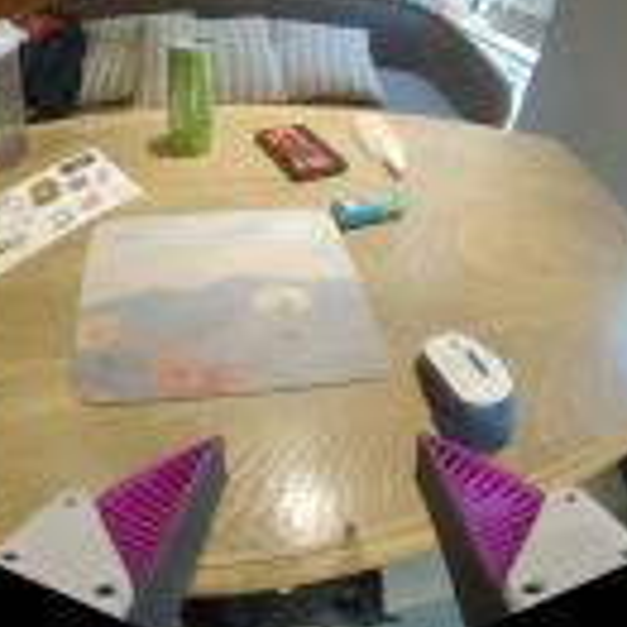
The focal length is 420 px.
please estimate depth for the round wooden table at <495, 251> Approx. 47.2 centimeters
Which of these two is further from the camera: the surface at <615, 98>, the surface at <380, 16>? The surface at <380, 16>
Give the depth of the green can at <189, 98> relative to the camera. Approx. 44.4 centimeters
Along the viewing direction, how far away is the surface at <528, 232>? Approx. 51.1 centimeters
